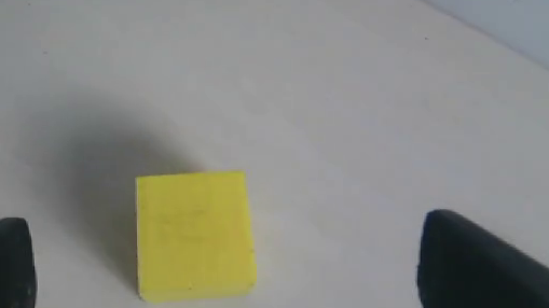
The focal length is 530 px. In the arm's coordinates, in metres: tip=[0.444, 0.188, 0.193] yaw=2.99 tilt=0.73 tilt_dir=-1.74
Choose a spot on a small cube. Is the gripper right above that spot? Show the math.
Small cube: at (194, 220)
Where the gripper would land: (211, 286)
Error right in the picture ≈ -0.009 m
Error up in the picture ≈ 0.033 m
Picture right, in the arm's axes = (cos(yaw), sin(yaw)) = (cos(2.99), sin(2.99)) = (-0.989, 0.151)
Picture up, in the arm's axes = (-sin(yaw), cos(yaw)) = (-0.151, -0.989)
Move = error right × picture right + error up × picture up = -0.009 × (-0.989, 0.151) + 0.033 × (-0.151, -0.989) = (0.004, -0.034) m
Target = tip + move = (0.444, 0.188) + (0.004, -0.034) = (0.448, 0.154) m
Distance to move = √(0.004² + (-0.034)²) = 0.034 m
Lined up (within 0.02 m)? 0.034 ≥ 0.02, so no
